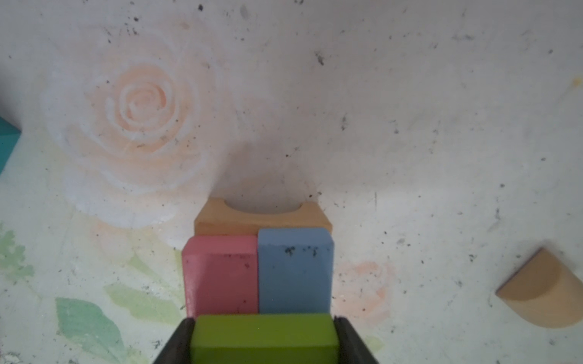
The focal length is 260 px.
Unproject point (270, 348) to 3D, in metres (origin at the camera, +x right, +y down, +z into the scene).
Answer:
(-0.007, 0.050, 0.081)

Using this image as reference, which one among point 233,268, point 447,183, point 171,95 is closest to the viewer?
point 233,268

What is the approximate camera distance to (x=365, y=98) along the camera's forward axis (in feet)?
0.430

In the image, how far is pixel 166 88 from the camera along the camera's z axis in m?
0.118

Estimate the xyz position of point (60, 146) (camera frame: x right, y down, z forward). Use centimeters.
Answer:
(-11.6, -1.7, 11.7)

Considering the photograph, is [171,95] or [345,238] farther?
[345,238]

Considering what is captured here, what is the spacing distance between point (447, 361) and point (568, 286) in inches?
3.02

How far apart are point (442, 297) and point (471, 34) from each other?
5.23 inches

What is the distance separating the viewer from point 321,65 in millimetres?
125

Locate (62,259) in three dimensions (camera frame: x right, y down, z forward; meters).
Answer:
(-0.128, 0.041, 0.130)

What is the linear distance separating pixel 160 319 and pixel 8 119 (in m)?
0.126

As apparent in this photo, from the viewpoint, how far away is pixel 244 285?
9.7 centimetres

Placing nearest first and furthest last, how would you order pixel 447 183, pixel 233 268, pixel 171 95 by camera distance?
pixel 233 268, pixel 171 95, pixel 447 183

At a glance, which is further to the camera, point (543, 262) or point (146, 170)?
point (543, 262)

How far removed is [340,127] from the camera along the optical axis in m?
0.133

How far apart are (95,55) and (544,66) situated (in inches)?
8.37

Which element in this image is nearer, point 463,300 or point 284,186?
point 284,186

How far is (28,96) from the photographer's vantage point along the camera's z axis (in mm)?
111

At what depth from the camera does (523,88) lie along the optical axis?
13.9cm

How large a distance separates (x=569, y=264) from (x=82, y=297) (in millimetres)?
284

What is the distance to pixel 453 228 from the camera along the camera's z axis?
15.3 cm

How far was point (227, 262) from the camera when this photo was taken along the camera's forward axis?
0.308 feet

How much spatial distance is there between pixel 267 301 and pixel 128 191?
0.090 metres
